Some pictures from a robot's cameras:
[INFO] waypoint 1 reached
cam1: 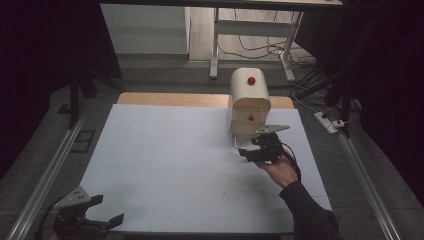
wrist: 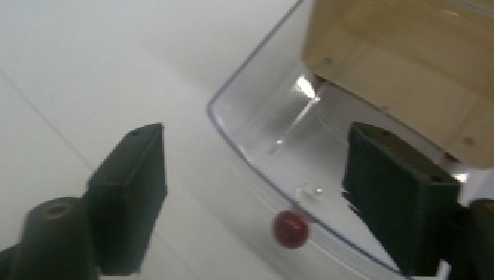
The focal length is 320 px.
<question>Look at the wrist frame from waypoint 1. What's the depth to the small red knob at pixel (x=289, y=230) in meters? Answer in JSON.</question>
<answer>{"value_m": 0.147}</answer>
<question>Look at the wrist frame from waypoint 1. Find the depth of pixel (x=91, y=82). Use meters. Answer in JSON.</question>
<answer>{"value_m": 0.236}</answer>
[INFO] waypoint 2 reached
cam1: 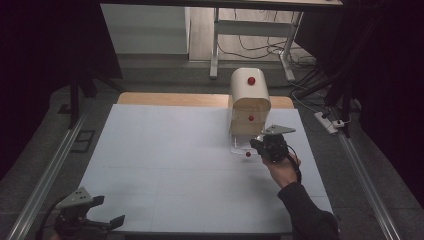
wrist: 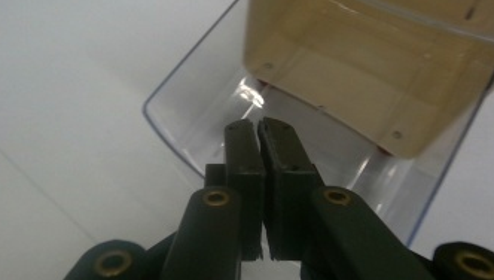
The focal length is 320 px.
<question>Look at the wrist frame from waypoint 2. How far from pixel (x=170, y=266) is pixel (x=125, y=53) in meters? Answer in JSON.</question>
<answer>{"value_m": 0.235}</answer>
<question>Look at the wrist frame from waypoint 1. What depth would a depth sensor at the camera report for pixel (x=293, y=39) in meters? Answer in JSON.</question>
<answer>{"value_m": 0.206}</answer>
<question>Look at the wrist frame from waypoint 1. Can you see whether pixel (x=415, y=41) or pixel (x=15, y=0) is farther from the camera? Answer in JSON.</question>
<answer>{"value": "pixel (x=15, y=0)"}</answer>
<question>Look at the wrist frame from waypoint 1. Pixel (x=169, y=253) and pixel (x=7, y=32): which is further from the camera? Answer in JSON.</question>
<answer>{"value": "pixel (x=7, y=32)"}</answer>
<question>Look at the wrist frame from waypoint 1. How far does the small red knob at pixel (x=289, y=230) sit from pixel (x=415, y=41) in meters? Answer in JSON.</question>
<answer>{"value_m": 0.162}</answer>
